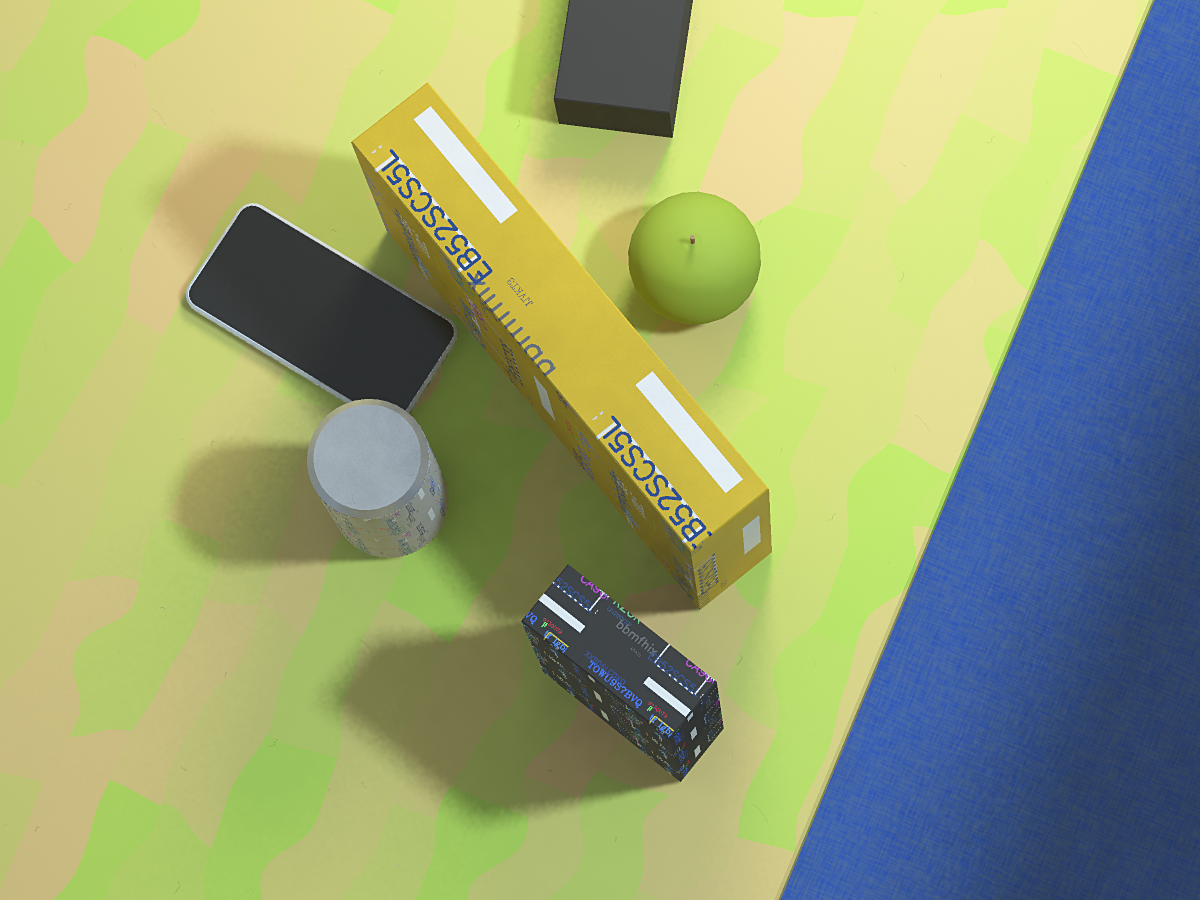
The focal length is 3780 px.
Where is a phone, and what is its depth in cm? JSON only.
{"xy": [320, 311], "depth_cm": 216.4}
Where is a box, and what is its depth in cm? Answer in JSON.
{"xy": [566, 346], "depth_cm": 197.7}
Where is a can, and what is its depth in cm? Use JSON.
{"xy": [378, 478], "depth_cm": 202.5}
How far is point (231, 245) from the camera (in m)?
2.175
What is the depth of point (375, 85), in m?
2.200
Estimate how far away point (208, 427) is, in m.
2.162
